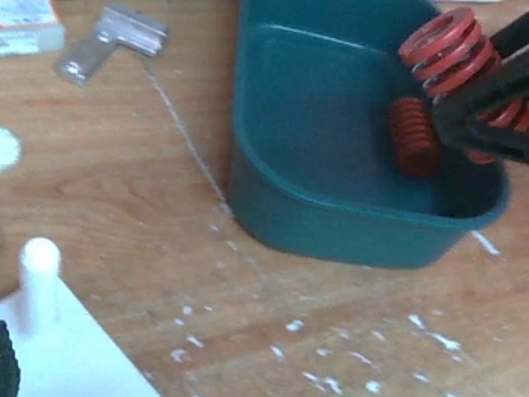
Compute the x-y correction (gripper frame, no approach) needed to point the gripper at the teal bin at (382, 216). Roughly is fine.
Right by 4 cm, down by 9 cm.
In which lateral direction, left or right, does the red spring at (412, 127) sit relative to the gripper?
Right.
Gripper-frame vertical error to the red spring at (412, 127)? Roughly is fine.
Down by 10 cm.
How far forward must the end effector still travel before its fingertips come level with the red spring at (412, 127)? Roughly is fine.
Roughly 30 cm.
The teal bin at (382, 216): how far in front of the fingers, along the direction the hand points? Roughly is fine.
Roughly 18 cm.
